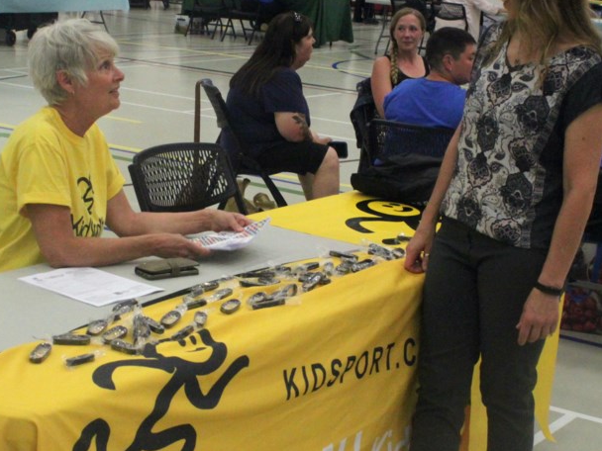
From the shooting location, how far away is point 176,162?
3.47 m

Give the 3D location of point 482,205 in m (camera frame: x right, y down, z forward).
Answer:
(0.38, -0.04, 2.25)

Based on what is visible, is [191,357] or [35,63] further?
[35,63]

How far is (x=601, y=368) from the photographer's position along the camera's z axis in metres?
3.86

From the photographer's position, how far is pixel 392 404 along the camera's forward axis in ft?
8.17

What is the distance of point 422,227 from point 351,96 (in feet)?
24.8

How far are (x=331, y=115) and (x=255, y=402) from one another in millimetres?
6910

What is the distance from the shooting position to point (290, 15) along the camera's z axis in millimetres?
4628

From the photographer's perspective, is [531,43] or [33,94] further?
[33,94]

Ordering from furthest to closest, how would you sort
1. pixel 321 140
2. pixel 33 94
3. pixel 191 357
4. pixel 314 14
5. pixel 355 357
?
pixel 314 14
pixel 33 94
pixel 321 140
pixel 355 357
pixel 191 357

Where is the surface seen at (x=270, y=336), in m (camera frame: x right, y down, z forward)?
(-0.06, 0.21, 2.08)

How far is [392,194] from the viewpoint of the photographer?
349 cm

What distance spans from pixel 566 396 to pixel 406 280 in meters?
1.35

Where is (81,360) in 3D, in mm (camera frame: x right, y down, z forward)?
(-376, 231, 1860)

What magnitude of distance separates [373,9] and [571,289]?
15481 millimetres

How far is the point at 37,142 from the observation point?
7.93 ft

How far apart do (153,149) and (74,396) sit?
5.61 ft

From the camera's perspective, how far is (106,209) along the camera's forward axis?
9.07ft

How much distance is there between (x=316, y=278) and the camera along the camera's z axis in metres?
2.38

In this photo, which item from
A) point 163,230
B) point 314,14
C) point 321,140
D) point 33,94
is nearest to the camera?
point 163,230

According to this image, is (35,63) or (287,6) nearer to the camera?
(35,63)

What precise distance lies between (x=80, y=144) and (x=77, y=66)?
189 millimetres

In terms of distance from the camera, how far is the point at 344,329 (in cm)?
229
